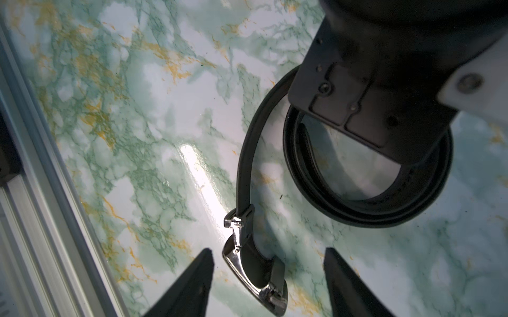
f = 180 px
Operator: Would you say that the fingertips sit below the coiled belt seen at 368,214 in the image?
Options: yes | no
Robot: yes
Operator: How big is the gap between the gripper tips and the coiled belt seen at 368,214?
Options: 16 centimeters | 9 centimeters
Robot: 9 centimeters
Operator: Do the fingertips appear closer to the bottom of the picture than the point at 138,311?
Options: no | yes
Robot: no
